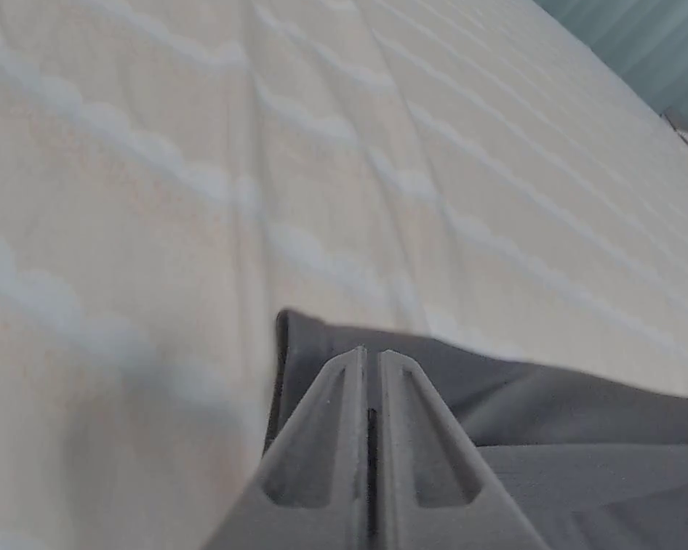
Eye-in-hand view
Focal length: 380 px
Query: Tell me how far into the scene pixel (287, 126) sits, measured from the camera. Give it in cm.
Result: 18.9 centimeters.
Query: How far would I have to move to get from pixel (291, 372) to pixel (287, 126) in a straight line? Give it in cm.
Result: 12.5 centimeters.
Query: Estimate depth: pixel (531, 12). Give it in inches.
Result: 27.7 inches.
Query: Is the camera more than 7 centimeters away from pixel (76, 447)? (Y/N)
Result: Y.
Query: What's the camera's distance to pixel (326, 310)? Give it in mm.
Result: 161 millimeters.
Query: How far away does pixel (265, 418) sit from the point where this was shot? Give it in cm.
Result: 13.3 centimeters.
